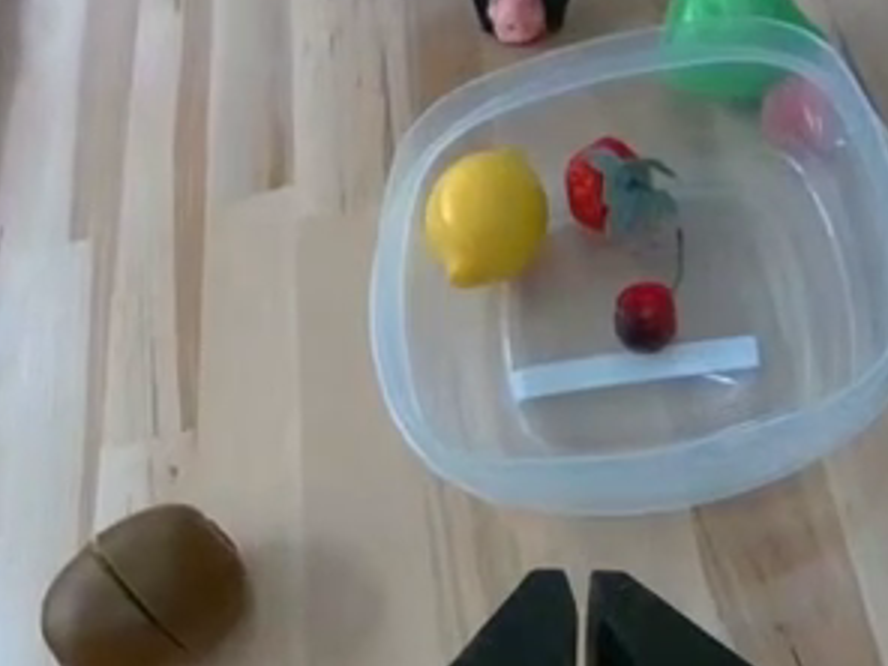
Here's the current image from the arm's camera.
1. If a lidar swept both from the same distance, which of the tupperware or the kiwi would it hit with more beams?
the tupperware
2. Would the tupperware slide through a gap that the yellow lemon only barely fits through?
no
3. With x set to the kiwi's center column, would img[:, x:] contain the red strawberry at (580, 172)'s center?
yes
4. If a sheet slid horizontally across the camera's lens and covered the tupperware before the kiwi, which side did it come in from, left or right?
right
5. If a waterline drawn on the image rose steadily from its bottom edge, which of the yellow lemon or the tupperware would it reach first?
the tupperware
